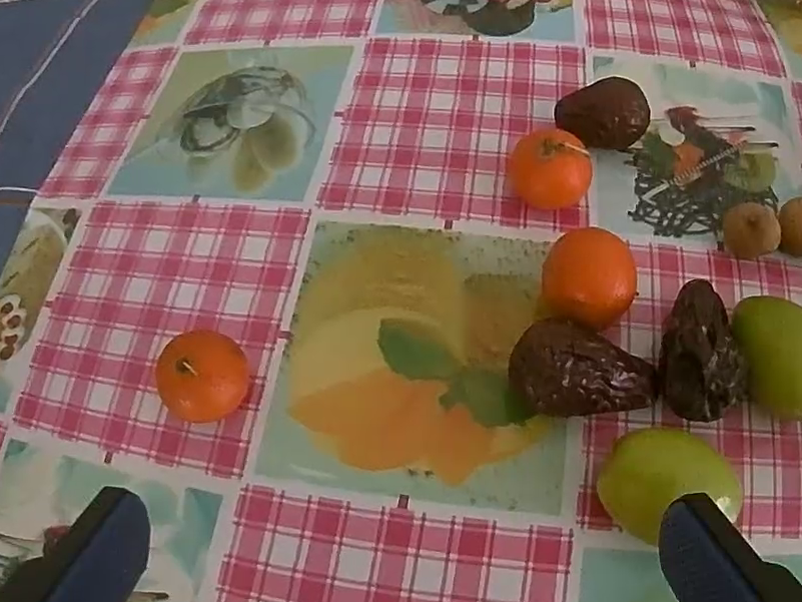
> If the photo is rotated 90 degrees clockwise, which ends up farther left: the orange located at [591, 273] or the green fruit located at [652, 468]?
the green fruit
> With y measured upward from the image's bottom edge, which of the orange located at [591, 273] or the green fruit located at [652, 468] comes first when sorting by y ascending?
the green fruit
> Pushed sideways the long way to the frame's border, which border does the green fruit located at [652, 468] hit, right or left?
left
